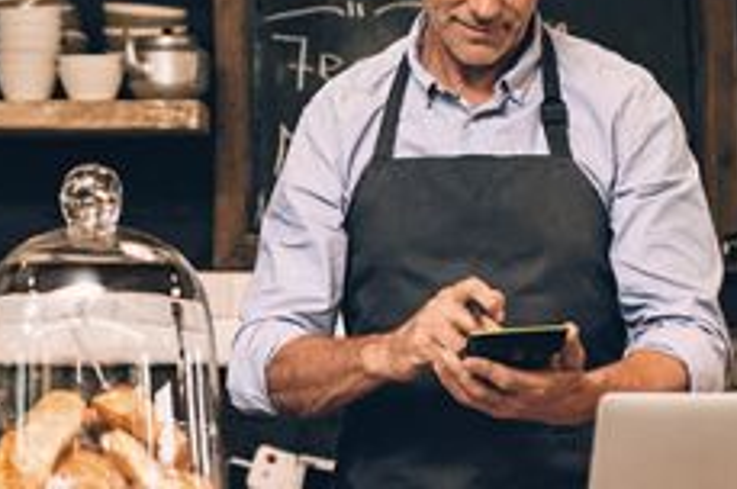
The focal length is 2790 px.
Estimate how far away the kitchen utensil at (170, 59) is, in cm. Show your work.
Edge pixels: (123, 63), (207, 63)
Actual size ~ 14.7 cm
Size in the image = 207 - 123 = 84 px
Depth = focal length * actual size / size in the image = 2790 * 14.7 / 84 = 488.2 cm
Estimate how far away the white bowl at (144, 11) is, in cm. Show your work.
Edge pixels: (101, 9), (187, 14)
Actual size ~ 15.3 cm
Size in the image = sqrt((187 - 101)**2 + (14 - 9)**2) = 86 px
Depth = focal length * actual size / size in the image = 2790 * 15.3 / 86 = 496.4 cm
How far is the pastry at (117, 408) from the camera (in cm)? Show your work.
Edge pixels: (89, 406), (152, 406)
Actual size ~ 4.6 cm
Size in the image = 152 - 89 = 63 px
Depth = focal length * actual size / size in the image = 2790 * 4.6 / 63 = 203.7 cm
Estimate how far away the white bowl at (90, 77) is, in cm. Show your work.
Edge pixels: (57, 77), (123, 77)
Actual size ~ 11.5 cm
Size in the image = 123 - 57 = 66 px
Depth = focal length * actual size / size in the image = 2790 * 11.5 / 66 = 486.1 cm
